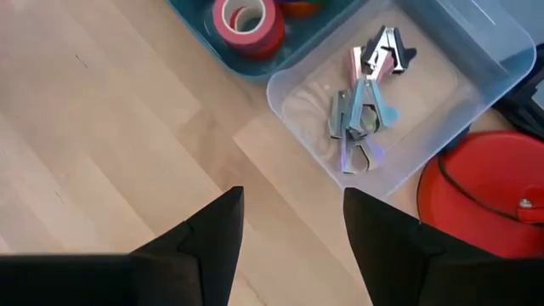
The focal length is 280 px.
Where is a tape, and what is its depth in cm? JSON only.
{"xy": [256, 42], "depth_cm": 26.4}
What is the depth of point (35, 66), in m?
0.33
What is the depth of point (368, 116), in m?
0.28
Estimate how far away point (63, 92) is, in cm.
32.5
